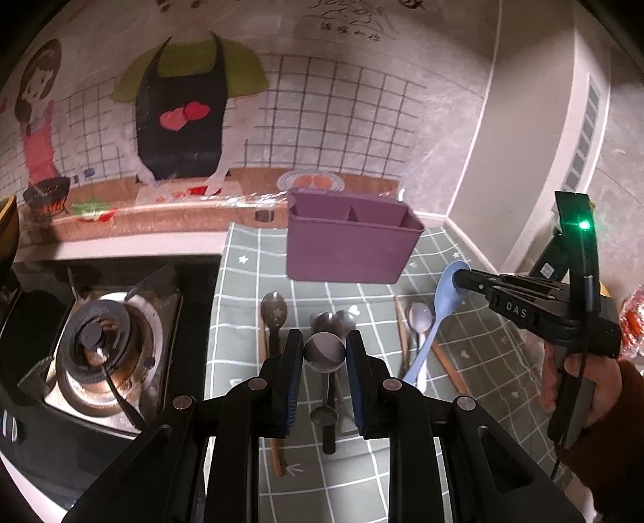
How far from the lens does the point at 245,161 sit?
1.186ft

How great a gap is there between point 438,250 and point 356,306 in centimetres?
24.6

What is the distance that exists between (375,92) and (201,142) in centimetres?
29.0

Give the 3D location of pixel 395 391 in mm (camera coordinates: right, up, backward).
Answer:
(23, -38, -69)

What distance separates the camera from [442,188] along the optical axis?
18.01 inches

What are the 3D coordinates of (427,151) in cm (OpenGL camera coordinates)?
(19.7, 22.8, -39.8)

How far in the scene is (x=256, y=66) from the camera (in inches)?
10.21

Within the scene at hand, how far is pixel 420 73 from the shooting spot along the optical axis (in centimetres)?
29.2

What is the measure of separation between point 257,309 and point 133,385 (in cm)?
18.3

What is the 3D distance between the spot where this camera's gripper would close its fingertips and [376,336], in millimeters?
192

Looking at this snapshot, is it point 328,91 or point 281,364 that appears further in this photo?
point 328,91

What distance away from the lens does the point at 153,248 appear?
36.1 cm

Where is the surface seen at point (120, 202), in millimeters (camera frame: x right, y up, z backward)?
(-386, 132, -339)

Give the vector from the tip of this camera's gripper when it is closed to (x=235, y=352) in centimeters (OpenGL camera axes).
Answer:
(-9.6, -5.4, -12.1)

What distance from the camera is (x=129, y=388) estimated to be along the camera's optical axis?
0.182 m

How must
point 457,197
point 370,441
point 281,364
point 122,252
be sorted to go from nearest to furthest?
point 281,364 < point 370,441 < point 122,252 < point 457,197

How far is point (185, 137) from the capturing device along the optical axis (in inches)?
12.16

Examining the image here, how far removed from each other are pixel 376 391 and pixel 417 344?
10.22 inches

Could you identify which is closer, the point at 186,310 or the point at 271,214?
the point at 186,310

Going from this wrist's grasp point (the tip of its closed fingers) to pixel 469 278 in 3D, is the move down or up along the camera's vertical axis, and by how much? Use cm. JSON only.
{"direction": "up", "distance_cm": 2.9}

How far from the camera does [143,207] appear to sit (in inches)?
14.18

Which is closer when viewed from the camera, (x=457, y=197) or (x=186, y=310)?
(x=186, y=310)

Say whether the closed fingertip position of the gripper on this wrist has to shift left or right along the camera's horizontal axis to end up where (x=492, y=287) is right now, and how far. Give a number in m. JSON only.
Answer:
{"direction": "right", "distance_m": 0.133}

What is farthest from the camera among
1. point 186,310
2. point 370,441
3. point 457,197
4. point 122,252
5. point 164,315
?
point 457,197

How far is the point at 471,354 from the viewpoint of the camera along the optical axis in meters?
0.297

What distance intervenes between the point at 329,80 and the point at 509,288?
0.362 metres

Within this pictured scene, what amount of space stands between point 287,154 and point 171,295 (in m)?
0.278
